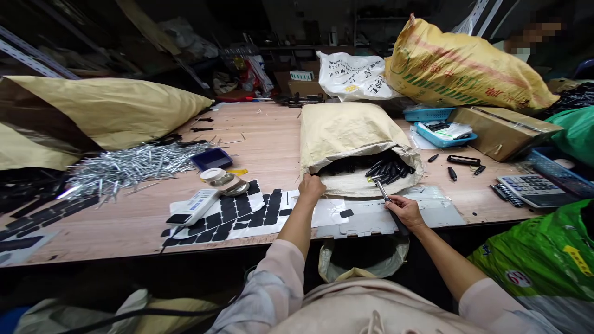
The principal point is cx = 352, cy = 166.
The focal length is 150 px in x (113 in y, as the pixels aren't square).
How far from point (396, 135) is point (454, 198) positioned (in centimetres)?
36.4

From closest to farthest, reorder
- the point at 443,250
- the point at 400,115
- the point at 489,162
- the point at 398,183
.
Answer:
the point at 443,250 < the point at 398,183 < the point at 489,162 < the point at 400,115

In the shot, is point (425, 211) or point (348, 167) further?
point (348, 167)

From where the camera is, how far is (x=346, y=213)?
1.474 ft

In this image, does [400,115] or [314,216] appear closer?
[314,216]

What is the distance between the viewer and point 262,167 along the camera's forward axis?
1.982 ft

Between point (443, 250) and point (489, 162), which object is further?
point (489, 162)

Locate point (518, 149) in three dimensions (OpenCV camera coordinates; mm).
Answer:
(604, -83, 539)

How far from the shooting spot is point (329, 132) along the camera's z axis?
57.1 centimetres

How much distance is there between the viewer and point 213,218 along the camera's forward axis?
1.470 feet

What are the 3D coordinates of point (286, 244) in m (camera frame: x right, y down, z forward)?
(-0.127, 0.198, 0.285)

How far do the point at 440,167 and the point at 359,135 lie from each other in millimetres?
370

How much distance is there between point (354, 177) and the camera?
0.555m

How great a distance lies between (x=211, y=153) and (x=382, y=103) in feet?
2.967

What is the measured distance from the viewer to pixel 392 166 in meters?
0.560

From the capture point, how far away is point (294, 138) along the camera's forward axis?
0.750 metres

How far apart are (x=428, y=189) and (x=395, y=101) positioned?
0.658m

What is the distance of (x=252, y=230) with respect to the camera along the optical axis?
423 mm

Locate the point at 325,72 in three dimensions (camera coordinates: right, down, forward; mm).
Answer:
(-168, -779, 914)

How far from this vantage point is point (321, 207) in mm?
461

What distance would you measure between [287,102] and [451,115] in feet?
3.271

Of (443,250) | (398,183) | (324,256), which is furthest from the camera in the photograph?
(398,183)

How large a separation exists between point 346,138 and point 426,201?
16.21 inches
